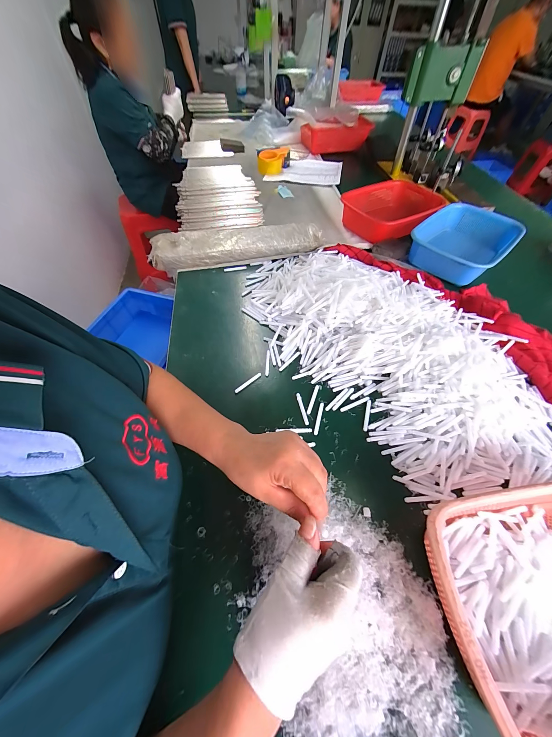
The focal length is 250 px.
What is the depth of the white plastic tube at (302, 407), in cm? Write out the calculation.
Edge pixels: (297, 393), (308, 425)
Real size ≈ 6.0 cm
Size in pixels = sqrt((308 - 297)^2 + (425 - 393)^2) = 34 px
Depth = focal length * real size / size in pixels = 250 * 6.0 / 34 = 44.1 cm
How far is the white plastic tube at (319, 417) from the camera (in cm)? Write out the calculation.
Edge pixels: (322, 402), (314, 435)
Real size ≈ 5.9 cm
Size in pixels = sqrt((322 - 314)^2 + (435 - 402)^2) = 34 px
Depth = focal length * real size / size in pixels = 250 * 5.9 / 34 = 43.4 cm
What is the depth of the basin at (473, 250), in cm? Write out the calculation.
Edge pixels: (419, 224), (501, 260)
Real size ≈ 24.9 cm
Size in pixels = sqrt((501 - 419)^2 + (260 - 224)^2) = 90 px
Depth = focal length * real size / size in pixels = 250 * 24.9 / 90 = 69.2 cm
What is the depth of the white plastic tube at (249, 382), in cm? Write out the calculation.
Edge pixels: (234, 393), (261, 373)
Real size ≈ 6.2 cm
Size in pixels = sqrt((261 - 234)^2 + (393 - 373)^2) = 34 px
Depth = focal length * real size / size in pixels = 250 * 6.2 / 34 = 45.6 cm
